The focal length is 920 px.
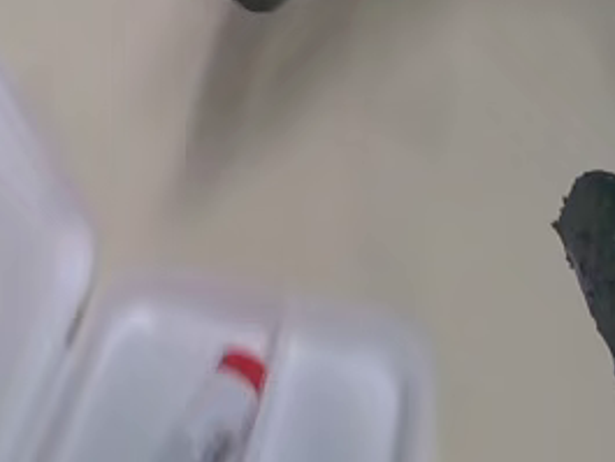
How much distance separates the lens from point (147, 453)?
221 mm

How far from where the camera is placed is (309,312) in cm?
25.0

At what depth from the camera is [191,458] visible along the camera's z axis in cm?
22.0

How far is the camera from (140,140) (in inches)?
11.24

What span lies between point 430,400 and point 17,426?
10.1 centimetres

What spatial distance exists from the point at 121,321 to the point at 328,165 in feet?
0.267

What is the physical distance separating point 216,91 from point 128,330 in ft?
0.312

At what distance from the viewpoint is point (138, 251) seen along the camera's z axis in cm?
25.8

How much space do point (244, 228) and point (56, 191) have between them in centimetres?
5.7

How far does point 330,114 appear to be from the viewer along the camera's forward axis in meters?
0.297

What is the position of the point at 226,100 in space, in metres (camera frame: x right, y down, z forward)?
(-0.027, -0.043, 0.299)

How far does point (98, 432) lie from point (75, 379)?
16 millimetres

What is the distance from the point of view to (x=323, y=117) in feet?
0.973

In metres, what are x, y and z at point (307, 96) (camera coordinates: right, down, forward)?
(0.000, -0.045, 0.302)

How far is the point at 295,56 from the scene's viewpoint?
0.313 m

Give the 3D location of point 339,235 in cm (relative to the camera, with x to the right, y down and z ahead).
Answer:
(0.9, 0.1, 26.6)

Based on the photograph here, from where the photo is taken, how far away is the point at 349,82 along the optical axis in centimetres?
30.7
